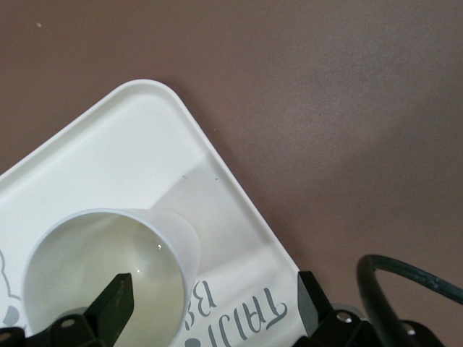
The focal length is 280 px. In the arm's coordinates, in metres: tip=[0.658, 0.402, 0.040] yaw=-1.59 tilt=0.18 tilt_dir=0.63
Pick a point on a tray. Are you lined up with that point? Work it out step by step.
Tray: pixel (135, 152)
Spot straight below the gripper: (224, 258)
Error right in the picture ~ -0.065 m
Error up in the picture ~ 0.079 m
Picture right, in the arm's axes = (cos(yaw), sin(yaw)) = (cos(-1.59), sin(-1.59)) = (-0.019, -1.000)
Picture up, in the arm's axes = (-sin(yaw), cos(yaw)) = (1.000, -0.019)
Move = error right * picture right + error up * picture up = -0.065 * (-0.019, -1.000) + 0.079 * (1.000, -0.019) = (0.080, 0.063) m
Goal = tip + move = (0.658, 0.402) + (0.080, 0.063) = (0.738, 0.465) m
Length of the move = sqrt(0.080**2 + 0.063**2) = 0.102 m
Lined up (within 0.02 m)? 0.102 >= 0.02, so no
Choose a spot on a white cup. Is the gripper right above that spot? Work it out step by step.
White cup: pixel (97, 243)
Spot straight below the gripper: (224, 258)
Error right in the picture ~ -0.077 m
Error up in the picture ~ 0.017 m
Picture right, in the arm's axes = (cos(yaw), sin(yaw)) = (cos(-1.59), sin(-1.59)) = (-0.019, -1.000)
Picture up, in the arm's axes = (-sin(yaw), cos(yaw)) = (1.000, -0.019)
Move = error right * picture right + error up * picture up = -0.077 * (-0.019, -1.000) + 0.017 * (1.000, -0.019) = (0.018, 0.077) m
Goal = tip + move = (0.658, 0.402) + (0.018, 0.077) = (0.676, 0.479) m
Length of the move = sqrt(0.018**2 + 0.077**2) = 0.079 m
Lined up (within 0.02 m)? 0.079 >= 0.02, so no
